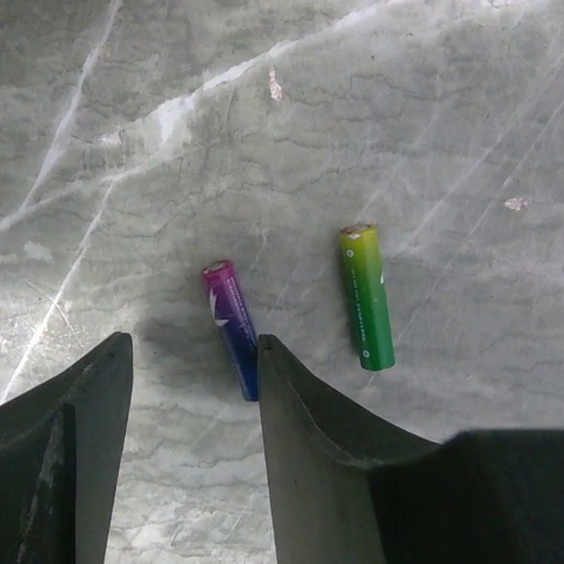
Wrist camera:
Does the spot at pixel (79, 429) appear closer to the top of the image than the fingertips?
no
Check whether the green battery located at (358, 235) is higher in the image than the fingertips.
yes
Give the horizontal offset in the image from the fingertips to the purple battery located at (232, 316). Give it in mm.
right by 12 millimeters
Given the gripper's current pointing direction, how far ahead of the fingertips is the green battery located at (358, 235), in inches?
around 0.7 inches
